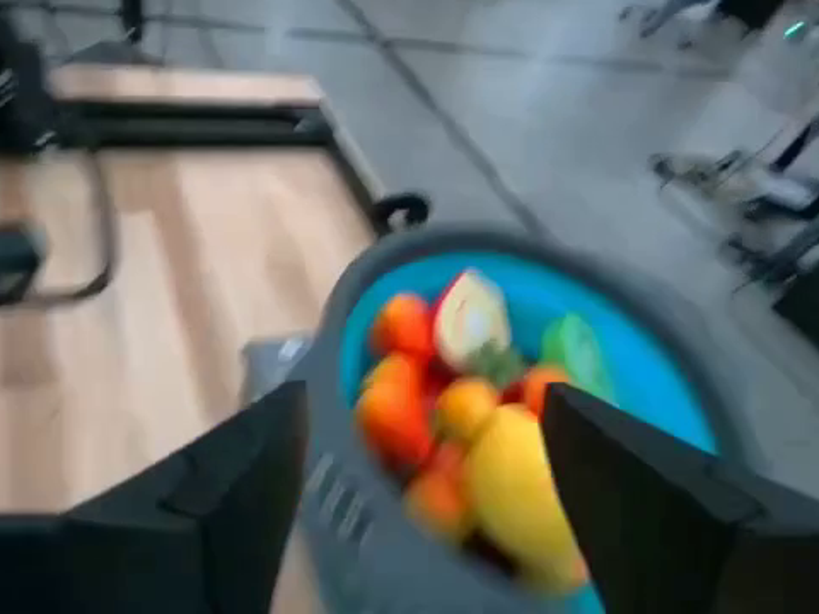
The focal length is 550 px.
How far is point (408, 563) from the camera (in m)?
0.169
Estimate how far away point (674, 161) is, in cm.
328.5
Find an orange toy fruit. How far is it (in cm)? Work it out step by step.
Position in the image: (401, 333)
Endpoints: (400, 350), (412, 293)
Span in the image = √((412 - 400)² + (350 - 293)²) = 58 px
Physical span ≈ 2.9 cm
Distance from the camera = focal length · physical span / span in the image = 550 · 2.9 / 58 = 27.5 cm
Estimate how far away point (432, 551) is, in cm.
17.2
